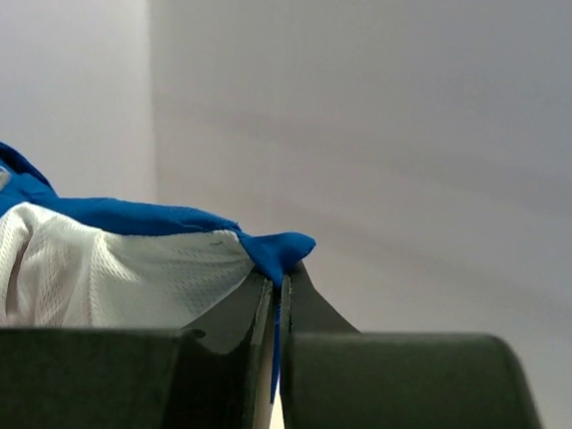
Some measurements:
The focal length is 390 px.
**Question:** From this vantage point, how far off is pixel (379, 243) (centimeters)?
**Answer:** 76.3 cm

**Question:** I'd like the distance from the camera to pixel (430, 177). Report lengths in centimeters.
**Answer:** 67.4 cm

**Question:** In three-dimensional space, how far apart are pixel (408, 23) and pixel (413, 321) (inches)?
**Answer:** 21.5 in

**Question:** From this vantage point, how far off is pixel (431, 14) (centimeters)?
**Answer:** 60.5 cm

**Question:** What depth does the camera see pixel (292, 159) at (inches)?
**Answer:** 32.4 in

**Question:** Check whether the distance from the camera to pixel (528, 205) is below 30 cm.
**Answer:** no

